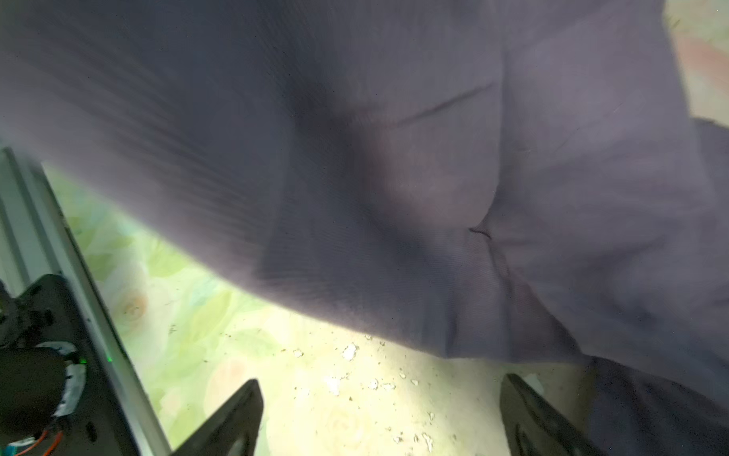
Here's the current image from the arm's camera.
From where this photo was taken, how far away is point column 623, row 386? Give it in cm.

16.0 centimeters

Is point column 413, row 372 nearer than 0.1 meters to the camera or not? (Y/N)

N

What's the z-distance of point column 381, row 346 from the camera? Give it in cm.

20.3 centimeters

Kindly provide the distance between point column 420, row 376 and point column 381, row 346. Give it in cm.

3.4 centimeters

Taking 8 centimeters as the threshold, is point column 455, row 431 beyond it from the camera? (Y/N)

Y

